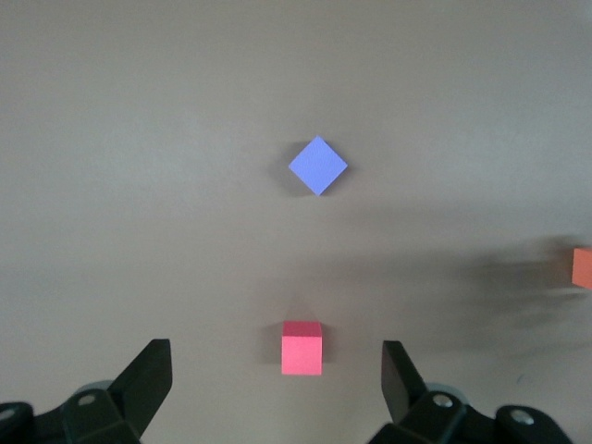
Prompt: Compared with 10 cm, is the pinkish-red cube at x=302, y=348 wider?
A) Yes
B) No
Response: B

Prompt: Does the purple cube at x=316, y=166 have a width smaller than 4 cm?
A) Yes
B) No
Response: B

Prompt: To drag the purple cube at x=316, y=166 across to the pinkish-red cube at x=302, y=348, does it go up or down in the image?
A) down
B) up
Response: A

